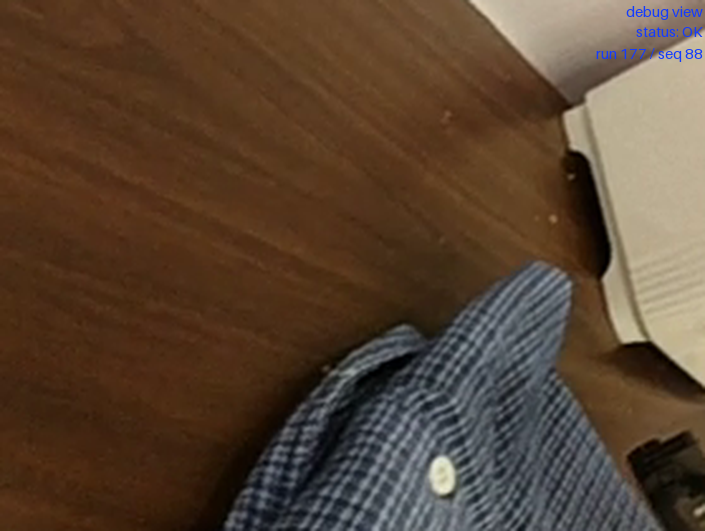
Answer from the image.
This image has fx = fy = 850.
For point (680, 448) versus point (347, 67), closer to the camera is point (680, 448).
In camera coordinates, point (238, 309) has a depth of 0.29 m.
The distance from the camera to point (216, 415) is 0.27 m.
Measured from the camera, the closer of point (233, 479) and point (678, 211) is point (233, 479).
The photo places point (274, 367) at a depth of 0.30 m.
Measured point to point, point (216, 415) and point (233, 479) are 0.02 m apart.
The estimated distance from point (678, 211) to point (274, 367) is 0.41 m.
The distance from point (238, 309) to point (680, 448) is 0.16 m.
